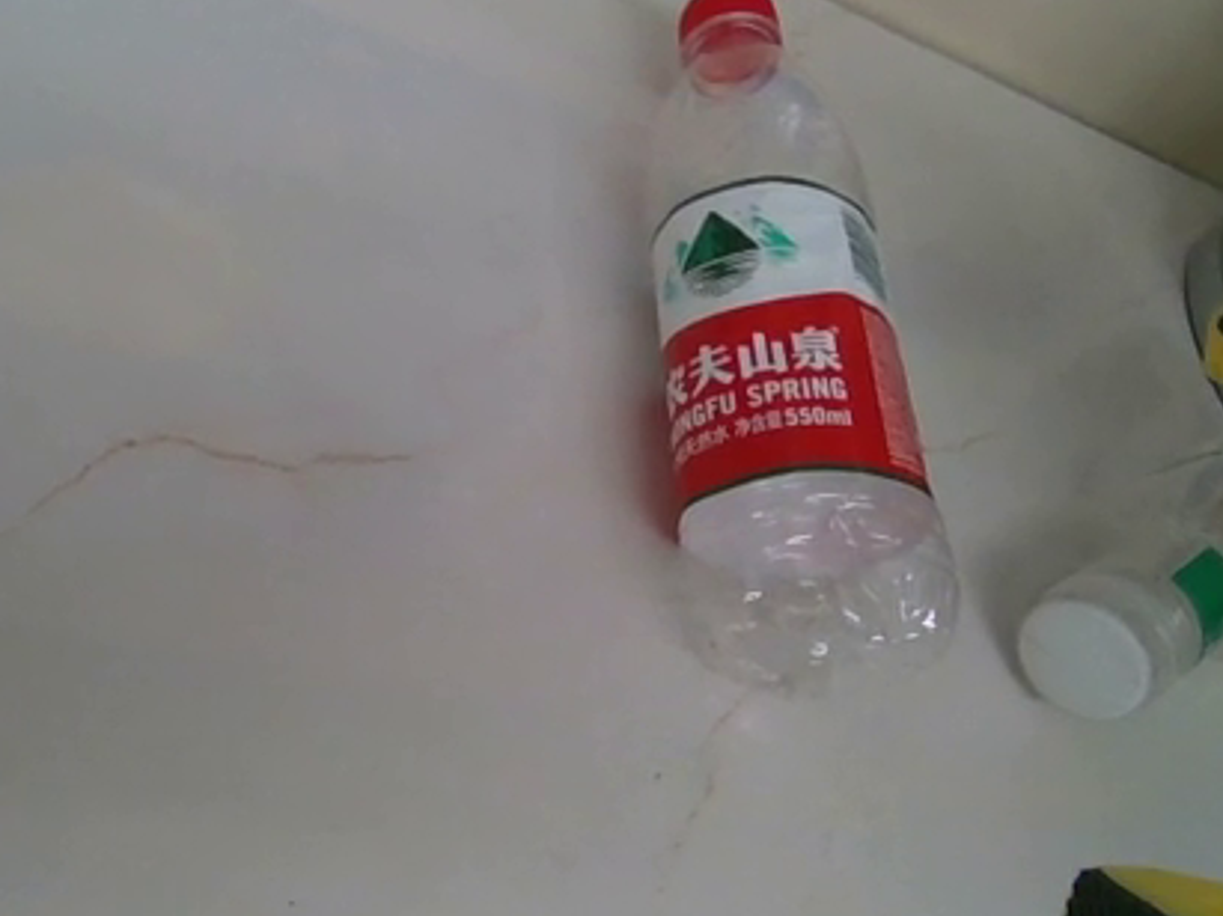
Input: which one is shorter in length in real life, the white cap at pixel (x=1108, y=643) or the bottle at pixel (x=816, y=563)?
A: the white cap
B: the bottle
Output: A
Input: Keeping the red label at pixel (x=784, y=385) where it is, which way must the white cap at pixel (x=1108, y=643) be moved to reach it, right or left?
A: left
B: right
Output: A
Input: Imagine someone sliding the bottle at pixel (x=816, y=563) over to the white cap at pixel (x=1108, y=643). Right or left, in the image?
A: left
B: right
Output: B
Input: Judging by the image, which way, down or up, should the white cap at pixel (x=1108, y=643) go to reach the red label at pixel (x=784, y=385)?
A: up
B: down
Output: A
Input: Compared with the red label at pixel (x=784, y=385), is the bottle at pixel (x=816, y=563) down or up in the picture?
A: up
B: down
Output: B
